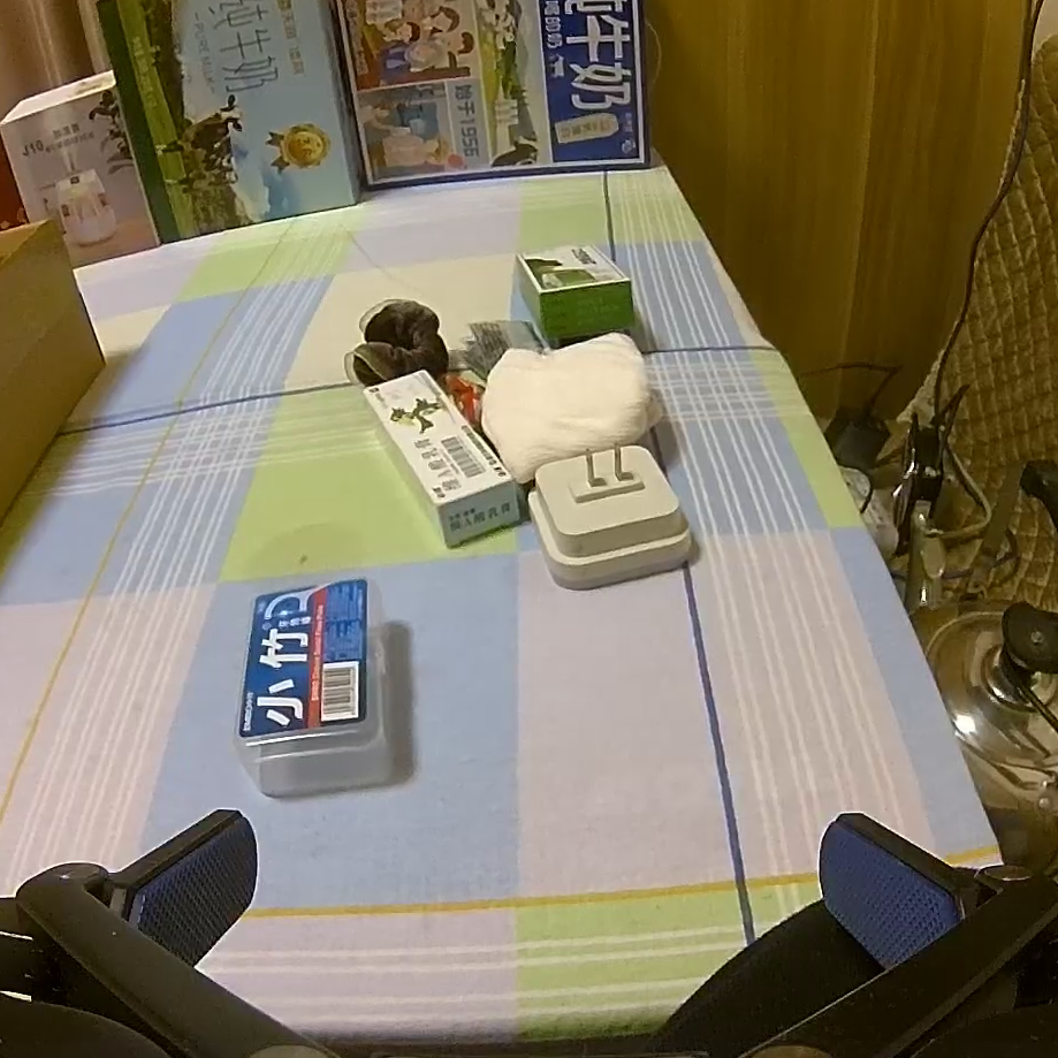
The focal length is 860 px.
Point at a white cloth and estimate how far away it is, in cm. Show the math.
Position in the image: (550, 406)
Edge pixels: (483, 429), (645, 368)
Size in the image = √((645 - 483)² + (429 - 368)²) = 173 px
Actual size ≈ 8.7 cm
Depth = focal length · actual size / size in the image = 860 · 8.7 / 173 = 43.2 cm
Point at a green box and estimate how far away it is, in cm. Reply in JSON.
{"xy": [576, 292], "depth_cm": 48.5}
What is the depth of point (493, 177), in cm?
76.6
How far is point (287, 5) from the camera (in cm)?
59.1
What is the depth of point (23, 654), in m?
0.379
